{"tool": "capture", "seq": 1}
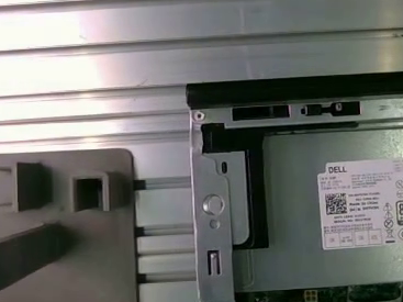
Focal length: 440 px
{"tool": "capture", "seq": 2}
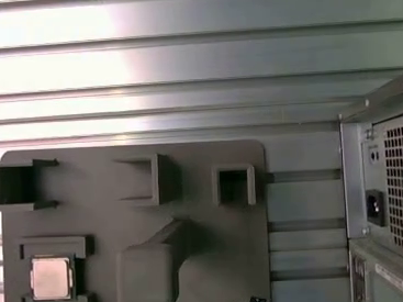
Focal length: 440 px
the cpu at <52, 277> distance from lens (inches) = 13.7
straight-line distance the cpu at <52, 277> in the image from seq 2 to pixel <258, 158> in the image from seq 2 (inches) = 7.5
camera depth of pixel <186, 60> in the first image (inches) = 14.9
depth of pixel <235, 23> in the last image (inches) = 14.3
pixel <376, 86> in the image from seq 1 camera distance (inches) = 8.0
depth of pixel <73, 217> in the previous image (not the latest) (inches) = 14.7
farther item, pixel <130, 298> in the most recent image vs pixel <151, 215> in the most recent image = pixel <151, 215> in the most recent image
